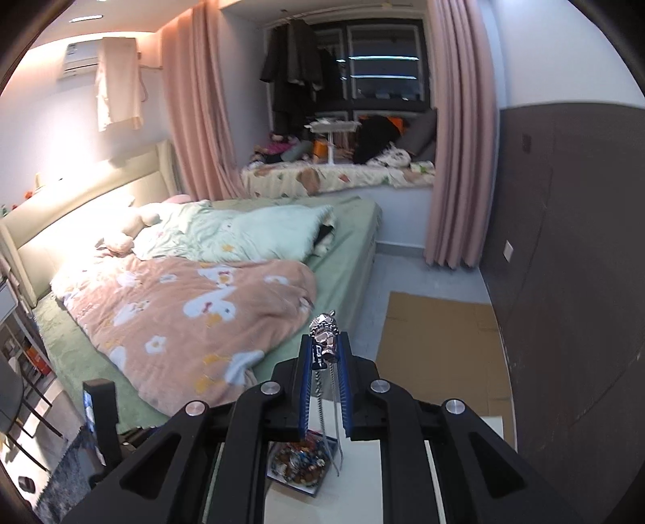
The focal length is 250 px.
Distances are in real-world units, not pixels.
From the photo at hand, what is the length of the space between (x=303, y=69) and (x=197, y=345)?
86.34 inches

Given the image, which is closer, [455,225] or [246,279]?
[246,279]

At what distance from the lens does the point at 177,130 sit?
170.7 centimetres

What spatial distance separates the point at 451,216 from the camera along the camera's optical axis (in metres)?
1.43

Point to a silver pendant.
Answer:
[325, 336]

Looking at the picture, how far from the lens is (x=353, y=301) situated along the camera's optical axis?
42.25 inches

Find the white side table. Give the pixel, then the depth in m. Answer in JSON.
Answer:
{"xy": [363, 476], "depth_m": 0.343}

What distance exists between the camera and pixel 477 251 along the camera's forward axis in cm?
152.5

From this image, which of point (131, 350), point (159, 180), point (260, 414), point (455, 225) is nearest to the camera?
point (260, 414)

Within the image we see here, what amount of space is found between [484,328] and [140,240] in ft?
6.70

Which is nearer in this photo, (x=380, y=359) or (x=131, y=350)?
(x=131, y=350)

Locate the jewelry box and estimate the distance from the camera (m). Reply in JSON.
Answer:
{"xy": [300, 463], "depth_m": 0.352}

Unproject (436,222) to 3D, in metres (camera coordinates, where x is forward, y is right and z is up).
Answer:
(1.474, 0.741, 0.350)

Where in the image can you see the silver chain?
[320, 398]

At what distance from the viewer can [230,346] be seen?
54.5cm

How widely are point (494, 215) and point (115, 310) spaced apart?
2157 millimetres

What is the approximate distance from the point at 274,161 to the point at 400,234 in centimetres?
137.0

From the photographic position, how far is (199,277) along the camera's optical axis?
874 mm

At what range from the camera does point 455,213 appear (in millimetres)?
1433

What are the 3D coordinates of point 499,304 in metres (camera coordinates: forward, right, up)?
(1.194, 1.047, -0.167)

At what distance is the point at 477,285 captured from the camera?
1485mm
